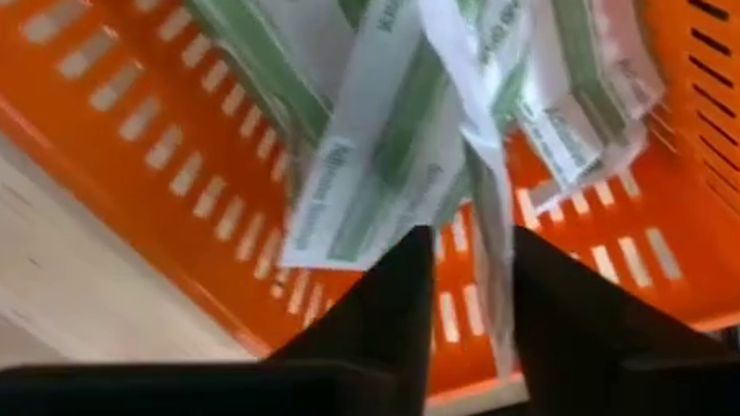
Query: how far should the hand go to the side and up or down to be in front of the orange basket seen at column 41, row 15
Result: The planar move that aligns the end effector with the orange basket is 2.8 inches left and 1.9 inches up.
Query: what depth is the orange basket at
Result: The depth of the orange basket is 3.2 inches.
